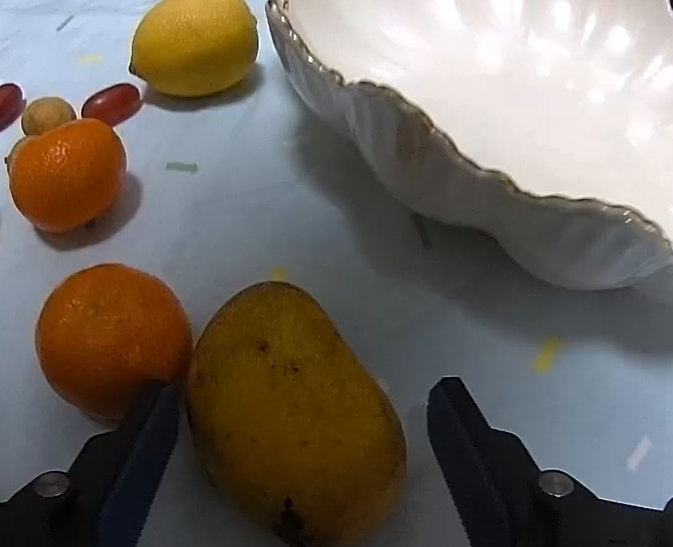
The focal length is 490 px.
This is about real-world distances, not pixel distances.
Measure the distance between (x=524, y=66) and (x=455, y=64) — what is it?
0.046m

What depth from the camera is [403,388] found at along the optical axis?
14.7 centimetres

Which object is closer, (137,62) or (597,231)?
(597,231)

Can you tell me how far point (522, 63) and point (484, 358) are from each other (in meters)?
0.195

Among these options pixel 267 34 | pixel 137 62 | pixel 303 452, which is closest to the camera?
pixel 303 452

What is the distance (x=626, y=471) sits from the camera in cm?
13.1

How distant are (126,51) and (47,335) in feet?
0.657

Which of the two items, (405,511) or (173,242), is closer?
(405,511)

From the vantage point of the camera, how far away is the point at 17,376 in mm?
134

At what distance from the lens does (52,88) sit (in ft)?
0.733

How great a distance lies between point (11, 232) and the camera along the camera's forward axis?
0.550 ft

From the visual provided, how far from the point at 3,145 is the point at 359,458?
22.0 centimetres

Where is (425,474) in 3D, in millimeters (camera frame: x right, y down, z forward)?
(26, 58, 131)

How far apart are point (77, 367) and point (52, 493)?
51mm

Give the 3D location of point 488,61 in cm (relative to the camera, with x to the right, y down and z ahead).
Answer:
(9.0, -12.2, 25.7)

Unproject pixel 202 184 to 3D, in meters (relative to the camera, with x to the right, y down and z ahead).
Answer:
(-0.054, -0.036, 0.191)

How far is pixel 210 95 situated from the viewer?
22.6 cm

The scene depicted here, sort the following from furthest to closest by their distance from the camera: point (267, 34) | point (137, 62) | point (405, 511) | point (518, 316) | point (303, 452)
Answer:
point (267, 34), point (137, 62), point (518, 316), point (405, 511), point (303, 452)

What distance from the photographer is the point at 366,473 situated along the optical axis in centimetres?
10.1

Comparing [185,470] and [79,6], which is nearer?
[185,470]

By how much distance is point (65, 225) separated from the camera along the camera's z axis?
15.8cm

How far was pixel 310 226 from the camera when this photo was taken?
0.599 ft

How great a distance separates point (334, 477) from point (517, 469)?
38 millimetres
